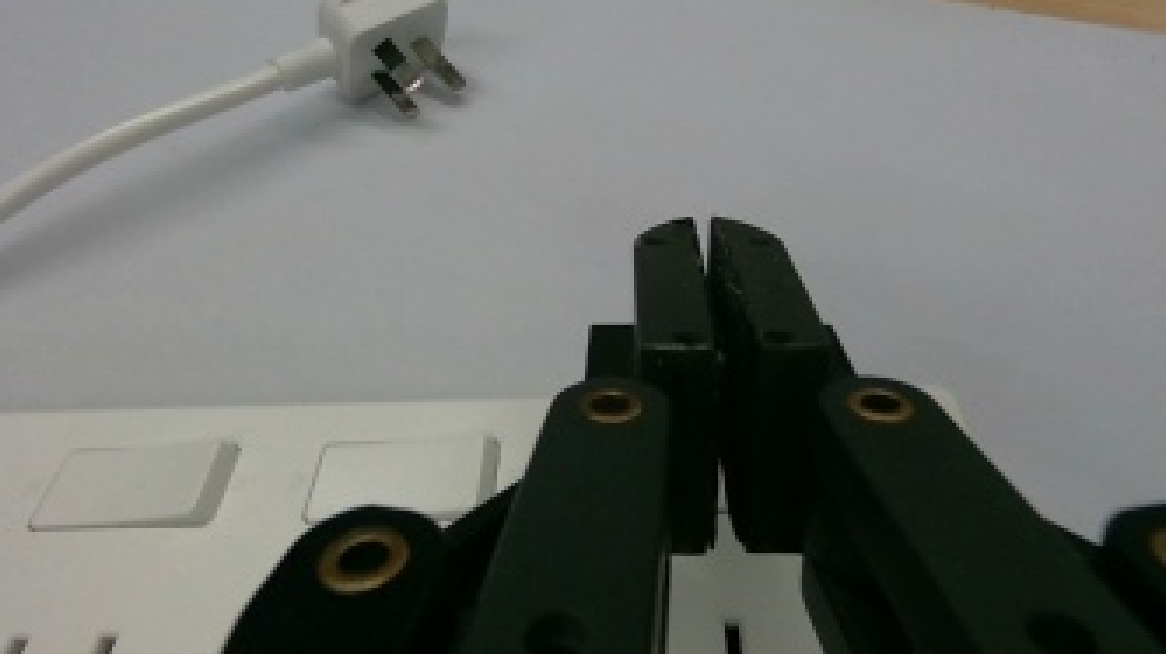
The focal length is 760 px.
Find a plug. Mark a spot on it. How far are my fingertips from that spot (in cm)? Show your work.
Where the fingertips would meet: pixel (696, 278), depth ≈ 11.2 cm
Plug: pixel (383, 19), depth ≈ 21.8 cm
Ahead = object depth - fingertip depth = 21.8 - 11.2 = 10.6 cm
Right of the fingertips ≈ -8.1 cm
Down from the fingertips ≈ -6.8 cm
Straight-line distance = sqrt(ahead^2 + right^2 + down^2) = sqrt(10.6^2 + (-8.1)^2 + (-6.8)^2) = 15.0 cm
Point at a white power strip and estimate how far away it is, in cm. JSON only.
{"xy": [99, 526], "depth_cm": 11.6}
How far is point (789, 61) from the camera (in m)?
0.25
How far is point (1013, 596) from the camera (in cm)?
4.8
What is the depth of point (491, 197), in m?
0.21
